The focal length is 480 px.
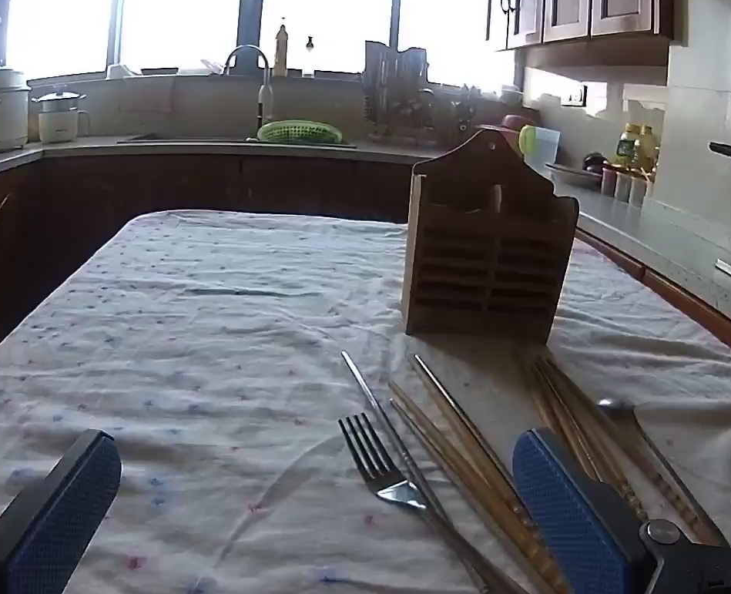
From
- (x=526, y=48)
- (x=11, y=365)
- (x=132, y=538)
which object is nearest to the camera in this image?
(x=132, y=538)

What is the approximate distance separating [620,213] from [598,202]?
0.441 ft

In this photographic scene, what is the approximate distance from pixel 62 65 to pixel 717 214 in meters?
2.56

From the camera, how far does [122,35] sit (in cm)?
175.9

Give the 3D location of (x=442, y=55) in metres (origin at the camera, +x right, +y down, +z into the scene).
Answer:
(0.386, -1.138, 2.027)

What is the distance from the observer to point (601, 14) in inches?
41.68

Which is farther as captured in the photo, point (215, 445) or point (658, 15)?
point (658, 15)

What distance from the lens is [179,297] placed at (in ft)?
1.42

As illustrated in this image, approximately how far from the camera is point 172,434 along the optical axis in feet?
0.83

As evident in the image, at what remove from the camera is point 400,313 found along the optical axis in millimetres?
461

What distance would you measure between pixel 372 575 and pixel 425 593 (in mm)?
26

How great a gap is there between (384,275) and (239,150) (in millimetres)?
1017

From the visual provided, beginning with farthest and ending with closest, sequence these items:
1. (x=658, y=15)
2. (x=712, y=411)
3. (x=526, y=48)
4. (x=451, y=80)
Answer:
(x=451, y=80) > (x=526, y=48) > (x=658, y=15) > (x=712, y=411)

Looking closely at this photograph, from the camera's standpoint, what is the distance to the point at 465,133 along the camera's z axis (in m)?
1.85

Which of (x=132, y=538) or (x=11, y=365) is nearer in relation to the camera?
(x=132, y=538)

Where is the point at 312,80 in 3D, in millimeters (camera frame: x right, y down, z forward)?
(-204, -892, 1808)

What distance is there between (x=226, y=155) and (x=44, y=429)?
127.8 centimetres

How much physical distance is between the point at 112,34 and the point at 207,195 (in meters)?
1.15

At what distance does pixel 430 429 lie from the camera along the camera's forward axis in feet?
0.96

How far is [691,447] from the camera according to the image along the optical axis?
284 mm

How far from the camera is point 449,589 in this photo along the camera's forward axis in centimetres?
18.4

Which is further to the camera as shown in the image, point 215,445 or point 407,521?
point 215,445

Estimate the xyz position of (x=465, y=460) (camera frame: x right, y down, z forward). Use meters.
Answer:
(0.061, 0.097, 0.270)
